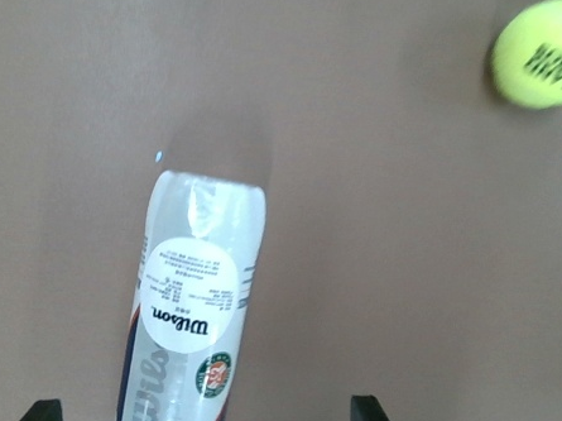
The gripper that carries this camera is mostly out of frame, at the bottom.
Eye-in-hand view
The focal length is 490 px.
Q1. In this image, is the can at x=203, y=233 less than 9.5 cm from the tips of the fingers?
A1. No

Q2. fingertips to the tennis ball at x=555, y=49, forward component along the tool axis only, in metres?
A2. 0.155 m or so.

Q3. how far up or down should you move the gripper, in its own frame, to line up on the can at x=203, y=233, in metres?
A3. Go 0.042 m up.

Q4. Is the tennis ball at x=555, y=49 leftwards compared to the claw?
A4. No

